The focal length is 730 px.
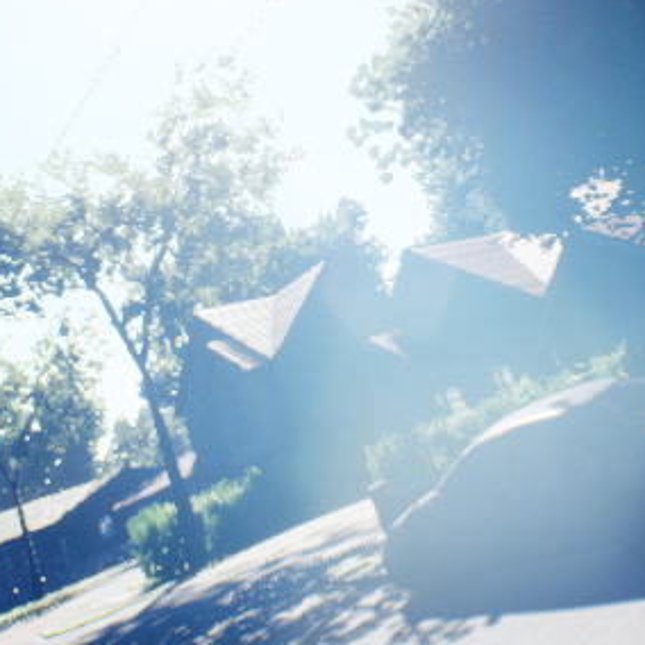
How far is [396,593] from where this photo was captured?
35.5 feet

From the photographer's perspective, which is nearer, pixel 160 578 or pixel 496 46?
pixel 496 46

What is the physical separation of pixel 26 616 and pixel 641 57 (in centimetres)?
3771

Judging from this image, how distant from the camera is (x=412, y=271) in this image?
28.5 meters

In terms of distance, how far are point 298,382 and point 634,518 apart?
29.4m

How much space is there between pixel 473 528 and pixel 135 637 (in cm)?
1049

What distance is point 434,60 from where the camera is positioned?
11.4 metres

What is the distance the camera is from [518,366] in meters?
25.7

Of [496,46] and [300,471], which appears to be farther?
[300,471]

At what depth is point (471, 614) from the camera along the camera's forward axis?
8374 millimetres

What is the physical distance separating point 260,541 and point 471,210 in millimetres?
42855

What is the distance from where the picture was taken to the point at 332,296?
39.8 metres

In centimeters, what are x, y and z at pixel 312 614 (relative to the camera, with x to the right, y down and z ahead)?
(-13, 418, 1179)

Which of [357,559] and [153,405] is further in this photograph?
[153,405]

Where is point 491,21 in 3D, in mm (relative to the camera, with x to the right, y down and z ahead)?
(2879, -5122, 11555)

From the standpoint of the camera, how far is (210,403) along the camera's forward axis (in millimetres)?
41688

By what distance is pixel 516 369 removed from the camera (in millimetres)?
25752

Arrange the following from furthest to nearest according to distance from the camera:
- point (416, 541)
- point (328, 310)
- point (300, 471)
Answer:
point (328, 310) > point (300, 471) > point (416, 541)

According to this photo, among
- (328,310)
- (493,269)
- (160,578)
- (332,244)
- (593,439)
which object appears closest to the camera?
(593,439)

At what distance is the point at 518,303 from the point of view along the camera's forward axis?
25091 millimetres

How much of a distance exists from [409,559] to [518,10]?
8.52 meters

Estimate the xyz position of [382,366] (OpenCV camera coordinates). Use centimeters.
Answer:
(238, 148, 2911)

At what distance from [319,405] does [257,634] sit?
82.5 ft
